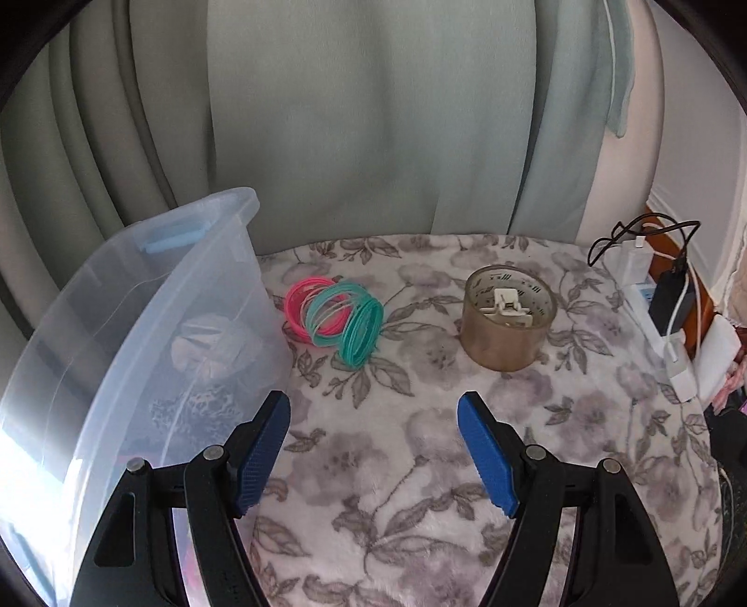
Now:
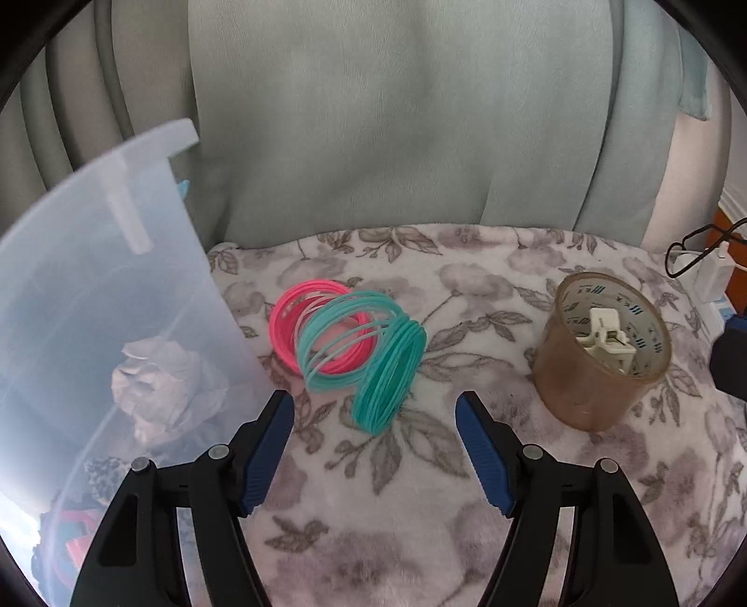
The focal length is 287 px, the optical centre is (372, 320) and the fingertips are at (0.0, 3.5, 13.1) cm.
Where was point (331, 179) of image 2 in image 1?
[319, 203]
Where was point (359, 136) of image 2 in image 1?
[340, 171]
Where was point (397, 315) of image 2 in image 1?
[363, 296]
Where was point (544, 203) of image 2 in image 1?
[479, 214]
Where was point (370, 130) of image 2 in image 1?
[348, 167]
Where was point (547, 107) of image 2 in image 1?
[477, 144]
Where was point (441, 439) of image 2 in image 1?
[396, 373]
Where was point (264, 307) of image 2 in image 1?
[272, 298]
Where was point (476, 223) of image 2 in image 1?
[428, 233]
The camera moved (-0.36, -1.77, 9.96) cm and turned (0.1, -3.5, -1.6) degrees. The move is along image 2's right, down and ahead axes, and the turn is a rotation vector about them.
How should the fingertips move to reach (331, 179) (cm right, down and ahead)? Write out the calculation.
In image 1: (319, 203)
Lens distortion: too large to triangulate
Depth ~ 24.5 cm
Right of the camera ~ -3.9 cm
Down from the camera ~ -13.3 cm
From the fingertips = (right, down, depth) - fingertips = (-3.9, -13.3, 24.5) - (0.0, 3.5, 13.1) = (-3.9, -16.8, 11.4) cm
Between the fingers? no
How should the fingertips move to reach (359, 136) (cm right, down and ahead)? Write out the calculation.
In image 1: (340, 171)
Lens distortion: too large to triangulate
Depth ~ 20.8 cm
Right of the camera ~ -1.1 cm
Down from the camera ~ -15.8 cm
From the fingertips = (right, down, depth) - fingertips = (-1.1, -15.8, 20.8) - (0.0, 3.5, 13.1) = (-1.1, -19.3, 7.7) cm
Between the fingers? no
